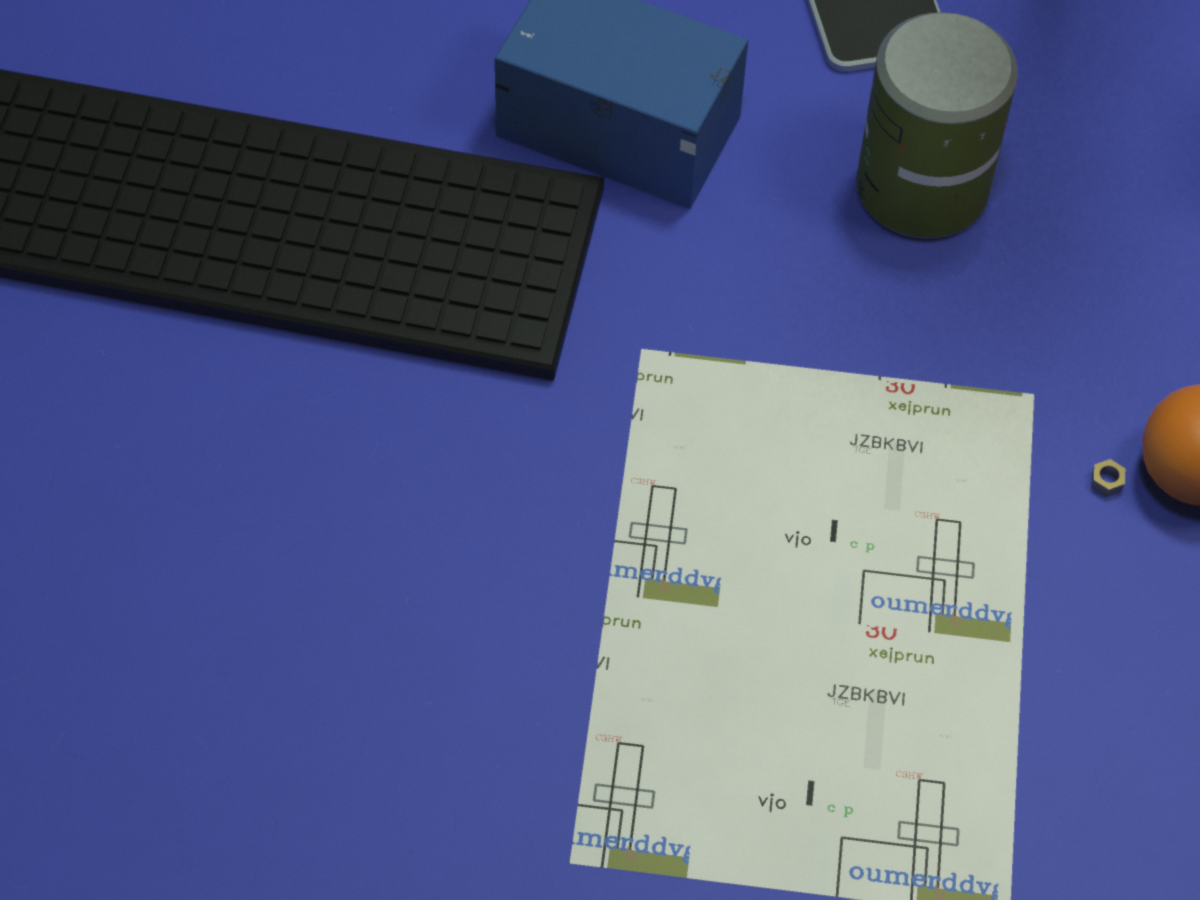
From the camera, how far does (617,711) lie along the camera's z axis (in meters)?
1.31

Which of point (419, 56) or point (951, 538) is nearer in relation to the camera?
point (951, 538)

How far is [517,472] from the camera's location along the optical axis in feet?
4.54

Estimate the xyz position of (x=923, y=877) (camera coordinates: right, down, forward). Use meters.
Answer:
(0.154, 0.204, 1.273)

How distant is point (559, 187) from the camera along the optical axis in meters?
1.46

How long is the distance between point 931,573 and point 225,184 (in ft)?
1.44

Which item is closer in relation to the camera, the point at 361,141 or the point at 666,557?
the point at 666,557

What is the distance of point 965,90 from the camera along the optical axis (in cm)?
138.3

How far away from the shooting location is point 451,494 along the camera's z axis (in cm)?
137.8

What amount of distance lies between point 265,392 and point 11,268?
156 mm

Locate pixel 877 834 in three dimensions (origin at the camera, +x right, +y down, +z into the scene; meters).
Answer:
(0.133, 0.185, 1.284)

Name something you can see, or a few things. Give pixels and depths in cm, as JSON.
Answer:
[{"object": "can", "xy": [935, 124], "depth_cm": 138.0}, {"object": "box", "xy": [621, 91], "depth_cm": 143.0}]

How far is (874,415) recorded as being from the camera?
1408 millimetres

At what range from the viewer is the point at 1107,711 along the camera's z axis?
52.01 inches

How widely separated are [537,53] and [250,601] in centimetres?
33.9

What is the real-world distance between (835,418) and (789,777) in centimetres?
20.9

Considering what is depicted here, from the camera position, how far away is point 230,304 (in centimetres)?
141.9

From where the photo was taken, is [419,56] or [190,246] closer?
[190,246]
